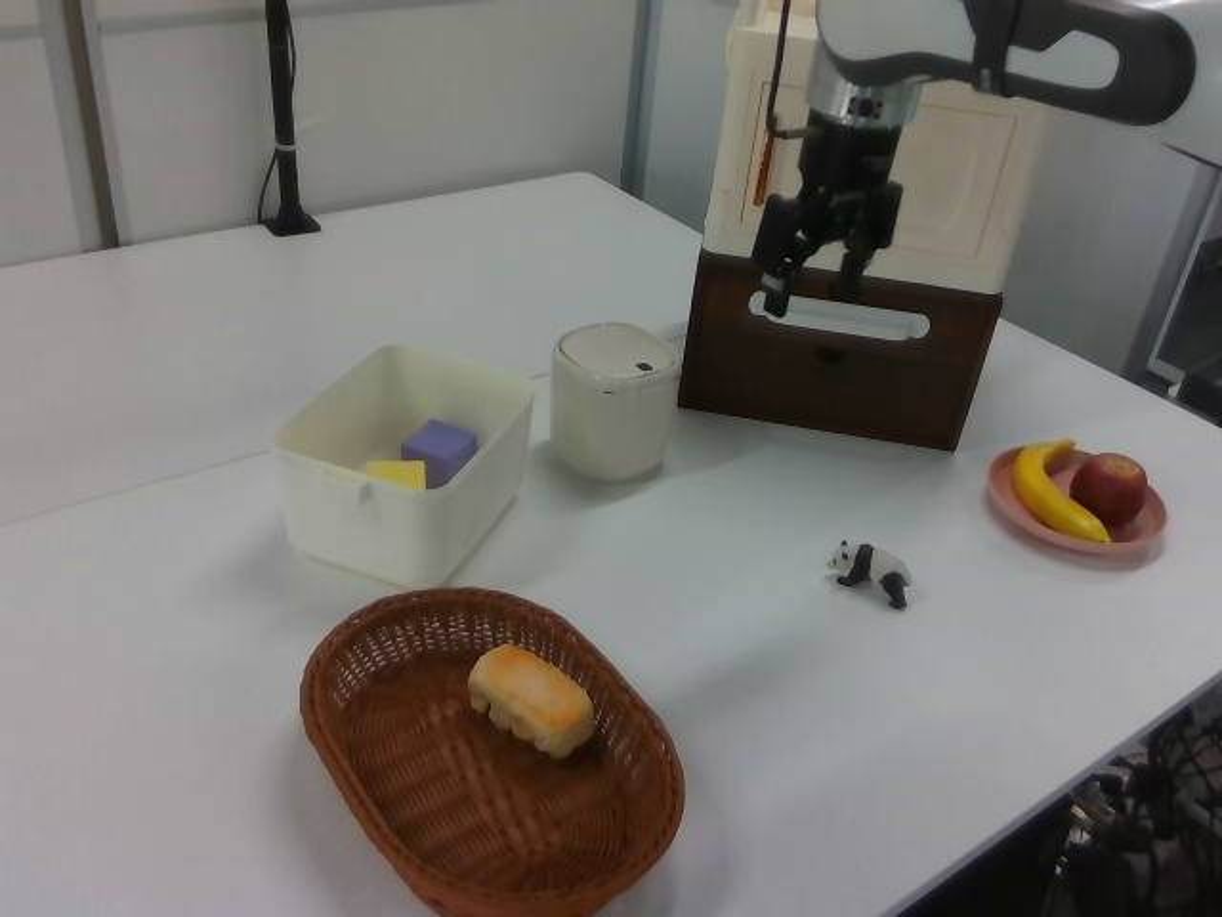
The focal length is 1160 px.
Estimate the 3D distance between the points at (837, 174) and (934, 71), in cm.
19.9
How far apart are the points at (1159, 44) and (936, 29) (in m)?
0.134
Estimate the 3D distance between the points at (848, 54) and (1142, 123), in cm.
19.3
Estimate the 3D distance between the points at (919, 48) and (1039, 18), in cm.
7.9
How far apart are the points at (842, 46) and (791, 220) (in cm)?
18.6
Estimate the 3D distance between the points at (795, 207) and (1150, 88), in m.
0.324
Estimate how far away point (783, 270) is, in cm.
95.5
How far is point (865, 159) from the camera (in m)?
0.906
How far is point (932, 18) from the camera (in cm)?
70.5
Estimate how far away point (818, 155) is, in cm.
91.8
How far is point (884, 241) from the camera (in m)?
1.013
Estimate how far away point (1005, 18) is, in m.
0.672
